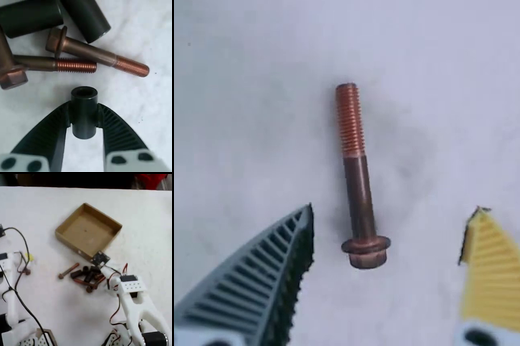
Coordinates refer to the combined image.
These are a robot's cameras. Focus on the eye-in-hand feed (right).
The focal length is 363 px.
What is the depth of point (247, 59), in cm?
15.0
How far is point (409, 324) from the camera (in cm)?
16.4
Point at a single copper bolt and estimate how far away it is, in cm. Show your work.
Position in the image: (358, 178)
Edge pixels: (360, 106), (367, 268)
Size in the image = √((367 - 360)² + (268 - 106)²) = 162 px
True size ≈ 6.7 cm
Depth = focal length × true size / size in the image = 363 × 6.7 / 162 = 15.0 cm
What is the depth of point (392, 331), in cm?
16.4
